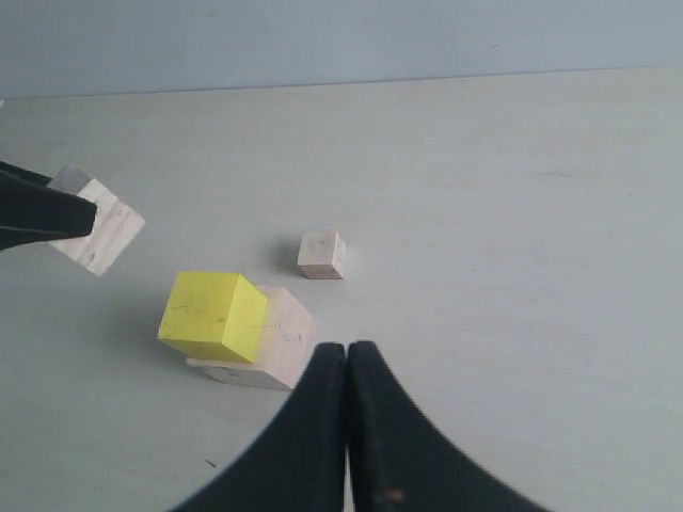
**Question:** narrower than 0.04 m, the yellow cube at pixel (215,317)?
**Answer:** nope

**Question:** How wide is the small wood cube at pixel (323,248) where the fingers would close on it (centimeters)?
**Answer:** Around 5.1 cm across.

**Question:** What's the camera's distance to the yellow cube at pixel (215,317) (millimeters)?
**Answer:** It's 419 mm away.

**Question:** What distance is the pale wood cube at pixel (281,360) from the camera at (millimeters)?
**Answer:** The pale wood cube at pixel (281,360) sits about 482 mm away.

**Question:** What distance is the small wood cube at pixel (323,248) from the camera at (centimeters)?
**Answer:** Roughly 54.1 cm.

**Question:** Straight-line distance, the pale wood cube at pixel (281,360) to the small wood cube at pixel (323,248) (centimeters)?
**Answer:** Just about 12.3 cm.

